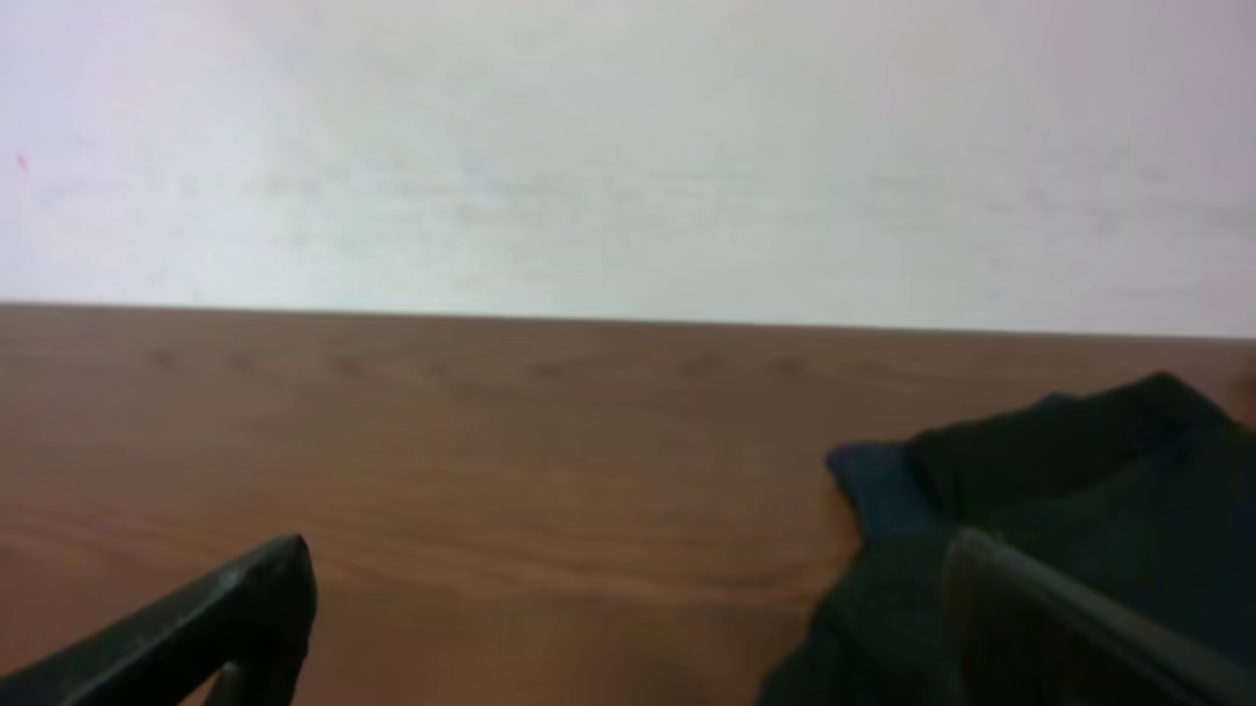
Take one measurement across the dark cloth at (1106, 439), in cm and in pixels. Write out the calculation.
True size ≈ 19.8 cm
Edges: (922, 485), (1221, 411)
Apparent size = √((1221 - 922)² + (485 - 411)²) = 308 px
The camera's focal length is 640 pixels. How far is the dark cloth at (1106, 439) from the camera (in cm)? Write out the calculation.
Depth = focal length × true size / apparent size = 640 × 19.8 / 308 = 41.1 cm
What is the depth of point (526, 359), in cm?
60.0
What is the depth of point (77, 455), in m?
0.483
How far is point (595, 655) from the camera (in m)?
0.341
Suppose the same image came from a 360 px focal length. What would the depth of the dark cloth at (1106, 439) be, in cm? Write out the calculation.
Depth = focal length × true size / apparent size = 360 × 19.8 / 308 = 23.1 cm
